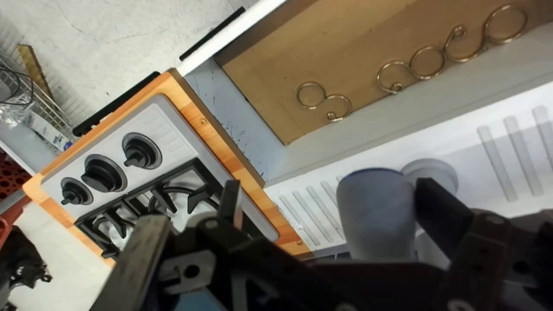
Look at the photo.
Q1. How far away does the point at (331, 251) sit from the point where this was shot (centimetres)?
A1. Approx. 38.0cm.

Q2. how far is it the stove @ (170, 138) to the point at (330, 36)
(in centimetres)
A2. Approx. 20.6cm.

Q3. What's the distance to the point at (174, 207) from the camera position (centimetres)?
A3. Approx. 38.8cm.

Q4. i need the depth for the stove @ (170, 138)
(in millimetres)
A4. Approx. 349mm.

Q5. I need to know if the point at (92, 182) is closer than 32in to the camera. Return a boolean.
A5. True

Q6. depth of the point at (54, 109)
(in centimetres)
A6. Approx. 122.4cm.

